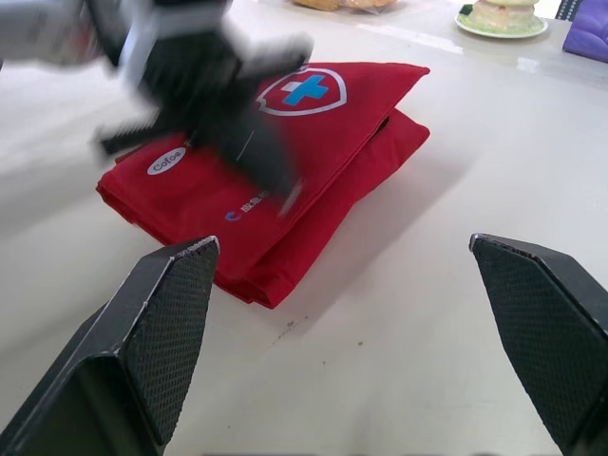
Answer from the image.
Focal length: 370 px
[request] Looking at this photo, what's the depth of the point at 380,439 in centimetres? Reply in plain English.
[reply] I'd estimate 15.5 centimetres.
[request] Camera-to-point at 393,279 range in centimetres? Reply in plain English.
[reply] I'd estimate 21.4 centimetres.
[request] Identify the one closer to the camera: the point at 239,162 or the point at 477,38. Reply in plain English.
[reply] It's the point at 239,162.
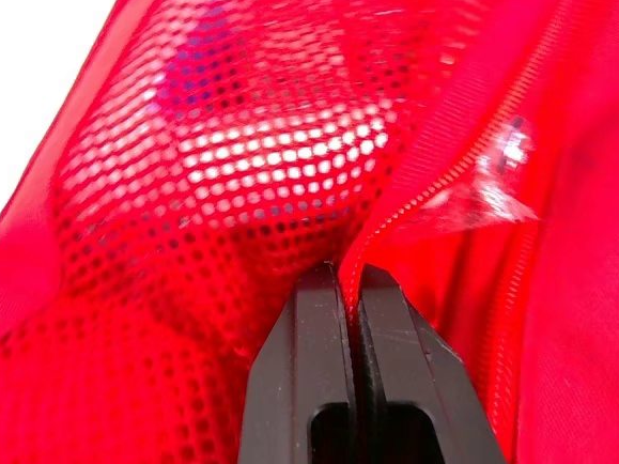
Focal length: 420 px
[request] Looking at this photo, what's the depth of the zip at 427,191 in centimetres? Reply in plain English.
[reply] I'd estimate 8.7 centimetres.
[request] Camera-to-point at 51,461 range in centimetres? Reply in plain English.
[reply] I'd estimate 7.2 centimetres.
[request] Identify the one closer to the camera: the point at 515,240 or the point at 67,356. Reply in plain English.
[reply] It's the point at 67,356.
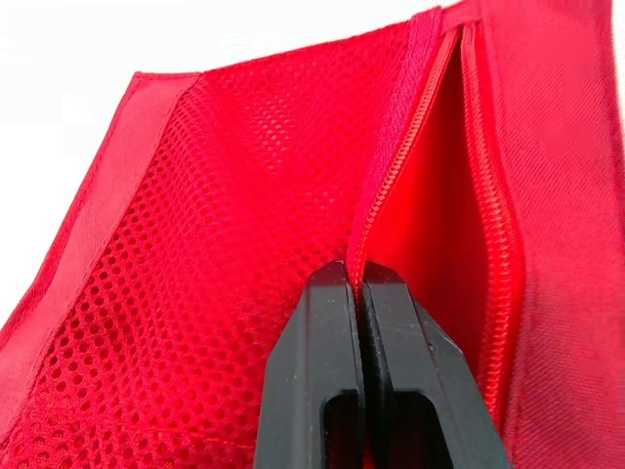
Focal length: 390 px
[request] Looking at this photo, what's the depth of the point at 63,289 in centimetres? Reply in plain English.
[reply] I'd estimate 12.8 centimetres.
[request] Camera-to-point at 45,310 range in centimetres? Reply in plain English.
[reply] I'd estimate 12.6 centimetres.
